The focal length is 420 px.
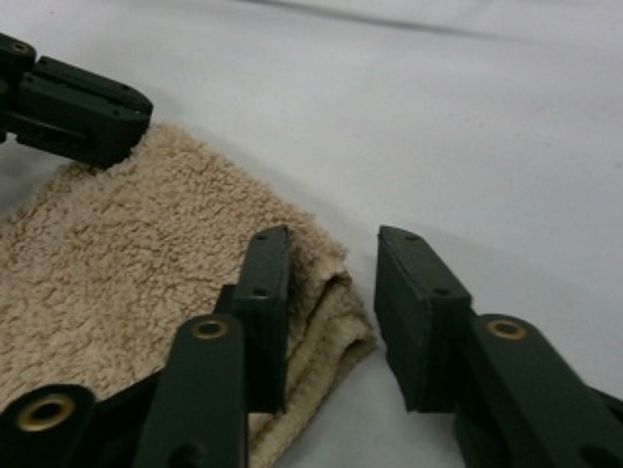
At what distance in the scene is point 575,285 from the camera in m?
0.104

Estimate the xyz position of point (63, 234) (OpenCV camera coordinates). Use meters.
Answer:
(-0.084, 0.000, 0.139)

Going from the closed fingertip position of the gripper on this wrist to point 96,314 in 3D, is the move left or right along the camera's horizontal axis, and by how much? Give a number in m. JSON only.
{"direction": "left", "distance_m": 0.063}

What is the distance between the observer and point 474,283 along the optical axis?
0.111 m

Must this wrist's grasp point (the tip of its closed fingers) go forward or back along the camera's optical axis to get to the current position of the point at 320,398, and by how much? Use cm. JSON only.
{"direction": "back", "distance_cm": 1.8}

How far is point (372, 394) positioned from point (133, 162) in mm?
113

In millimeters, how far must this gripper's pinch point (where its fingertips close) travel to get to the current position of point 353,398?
33

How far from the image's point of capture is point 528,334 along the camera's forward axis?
0.223ft

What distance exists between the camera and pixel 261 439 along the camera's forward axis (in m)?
0.086

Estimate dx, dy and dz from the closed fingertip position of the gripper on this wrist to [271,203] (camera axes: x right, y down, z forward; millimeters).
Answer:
(-16, -17, 5)

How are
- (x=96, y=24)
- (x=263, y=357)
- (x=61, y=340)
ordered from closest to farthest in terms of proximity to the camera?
(x=263, y=357)
(x=61, y=340)
(x=96, y=24)

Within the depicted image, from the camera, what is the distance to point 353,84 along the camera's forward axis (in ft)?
0.516

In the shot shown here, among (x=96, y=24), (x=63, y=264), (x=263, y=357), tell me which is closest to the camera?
(x=263, y=357)

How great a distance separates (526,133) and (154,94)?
0.151 meters

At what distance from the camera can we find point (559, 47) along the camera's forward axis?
5.53 inches

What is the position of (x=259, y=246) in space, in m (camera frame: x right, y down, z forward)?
(-0.011, 0.003, 0.092)

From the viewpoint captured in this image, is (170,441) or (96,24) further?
(96,24)

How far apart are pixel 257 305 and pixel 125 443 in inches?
1.10

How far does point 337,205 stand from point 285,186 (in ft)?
0.068

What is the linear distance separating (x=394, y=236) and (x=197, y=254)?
0.053m

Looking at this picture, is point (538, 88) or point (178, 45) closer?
point (538, 88)

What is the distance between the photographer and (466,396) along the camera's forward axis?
0.070m

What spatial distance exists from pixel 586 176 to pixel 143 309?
0.123m

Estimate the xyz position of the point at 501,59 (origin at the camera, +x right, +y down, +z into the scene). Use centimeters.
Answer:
(6.4, -5.9, 14.4)

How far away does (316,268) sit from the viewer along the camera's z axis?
0.317ft

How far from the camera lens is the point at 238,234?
114mm

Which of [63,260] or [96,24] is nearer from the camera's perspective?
[63,260]
